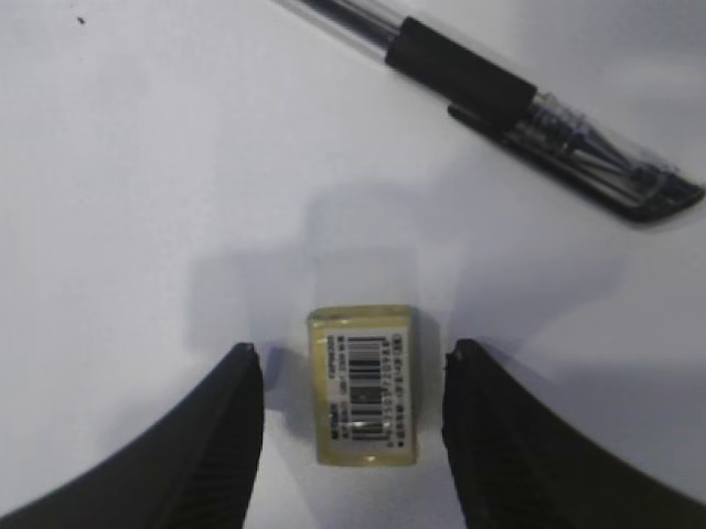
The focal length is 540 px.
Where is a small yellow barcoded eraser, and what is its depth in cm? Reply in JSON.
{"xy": [364, 400], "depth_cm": 11.4}
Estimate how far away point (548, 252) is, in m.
0.119
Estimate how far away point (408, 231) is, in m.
0.122
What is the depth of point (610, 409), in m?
0.122
